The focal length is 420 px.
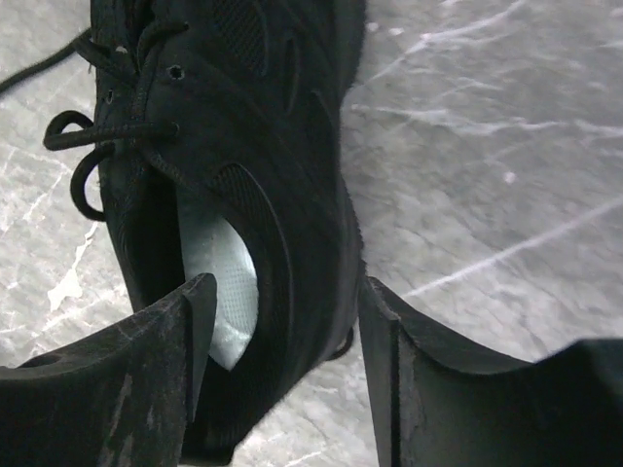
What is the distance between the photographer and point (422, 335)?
0.292 ft

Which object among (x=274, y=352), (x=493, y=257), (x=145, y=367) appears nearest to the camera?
(x=145, y=367)

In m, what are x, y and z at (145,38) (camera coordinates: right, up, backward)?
(-0.047, 0.055, -0.118)

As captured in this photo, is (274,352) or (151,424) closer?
(151,424)

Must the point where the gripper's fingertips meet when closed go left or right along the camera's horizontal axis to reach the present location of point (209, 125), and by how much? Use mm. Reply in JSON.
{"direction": "left", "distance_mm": 21}

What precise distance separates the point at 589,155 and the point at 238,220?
0.161 metres

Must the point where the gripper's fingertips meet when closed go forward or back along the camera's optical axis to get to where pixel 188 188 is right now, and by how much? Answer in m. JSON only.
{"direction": "back", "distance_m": 0.030}

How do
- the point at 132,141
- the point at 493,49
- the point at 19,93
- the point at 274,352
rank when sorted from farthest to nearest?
the point at 19,93
the point at 493,49
the point at 274,352
the point at 132,141

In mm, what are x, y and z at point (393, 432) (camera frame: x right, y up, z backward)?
(18, -44, -94)

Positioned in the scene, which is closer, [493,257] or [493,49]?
[493,49]

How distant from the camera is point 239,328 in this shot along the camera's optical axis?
0.530 ft

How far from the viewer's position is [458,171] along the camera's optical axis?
201 millimetres

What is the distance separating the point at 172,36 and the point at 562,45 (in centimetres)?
15.8

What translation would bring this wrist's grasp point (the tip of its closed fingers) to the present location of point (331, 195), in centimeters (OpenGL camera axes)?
(1.6, 3.3, -1.1)

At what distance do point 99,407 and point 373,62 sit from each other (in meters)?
0.178

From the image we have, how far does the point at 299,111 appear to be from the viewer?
0.480 ft

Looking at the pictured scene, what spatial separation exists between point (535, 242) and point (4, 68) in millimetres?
301

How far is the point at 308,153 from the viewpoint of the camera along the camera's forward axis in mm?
150

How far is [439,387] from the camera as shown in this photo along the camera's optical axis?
0.063 meters

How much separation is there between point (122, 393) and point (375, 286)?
76 mm

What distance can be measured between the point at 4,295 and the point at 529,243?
1.087 feet

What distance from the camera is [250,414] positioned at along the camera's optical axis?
0.483 ft

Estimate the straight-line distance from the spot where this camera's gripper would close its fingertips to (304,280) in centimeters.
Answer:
0.7

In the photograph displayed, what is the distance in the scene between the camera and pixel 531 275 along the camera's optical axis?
21.0 cm

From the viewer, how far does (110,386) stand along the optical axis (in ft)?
0.227

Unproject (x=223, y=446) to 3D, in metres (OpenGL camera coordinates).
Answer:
(-0.030, -0.073, -0.144)
